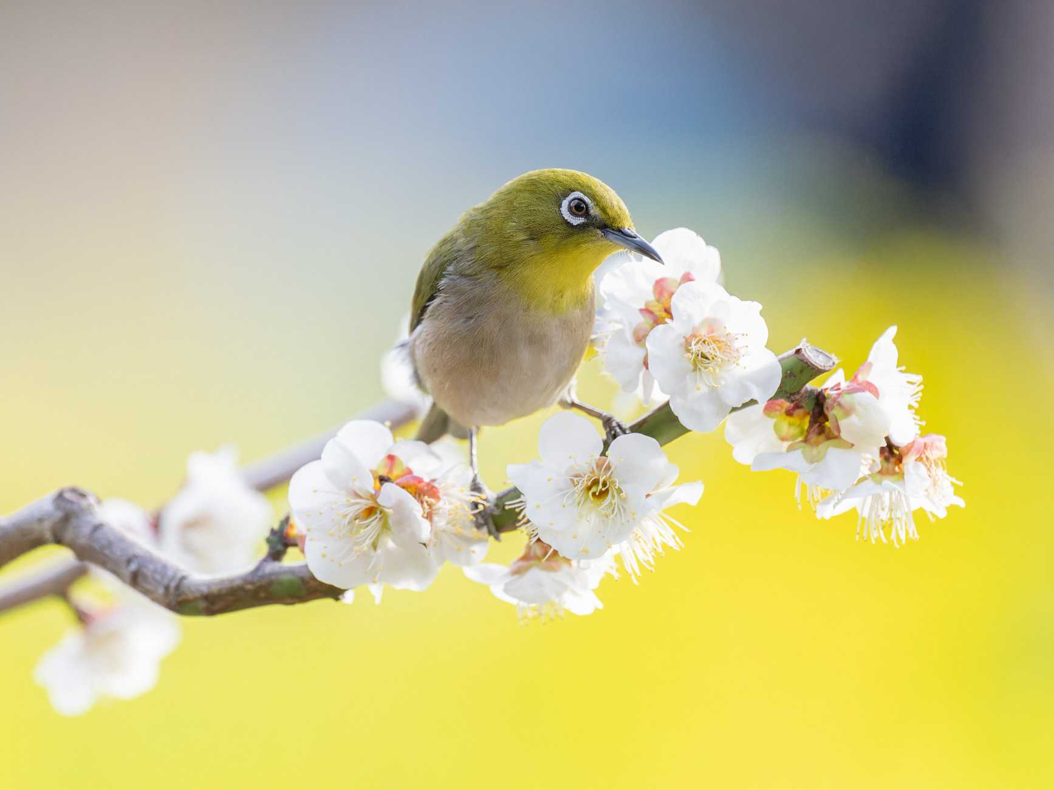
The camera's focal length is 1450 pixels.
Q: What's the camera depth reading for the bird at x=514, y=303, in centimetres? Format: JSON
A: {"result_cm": 29.0}
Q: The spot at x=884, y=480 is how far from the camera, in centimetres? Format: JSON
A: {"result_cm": 22.4}
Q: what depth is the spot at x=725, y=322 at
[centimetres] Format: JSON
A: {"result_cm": 22.2}
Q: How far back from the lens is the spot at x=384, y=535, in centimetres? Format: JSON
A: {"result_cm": 23.0}
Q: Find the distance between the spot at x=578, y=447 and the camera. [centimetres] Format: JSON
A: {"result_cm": 22.5}
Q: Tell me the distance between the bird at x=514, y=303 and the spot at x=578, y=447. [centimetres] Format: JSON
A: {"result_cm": 7.2}
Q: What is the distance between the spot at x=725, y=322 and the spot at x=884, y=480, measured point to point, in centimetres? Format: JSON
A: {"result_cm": 3.5}
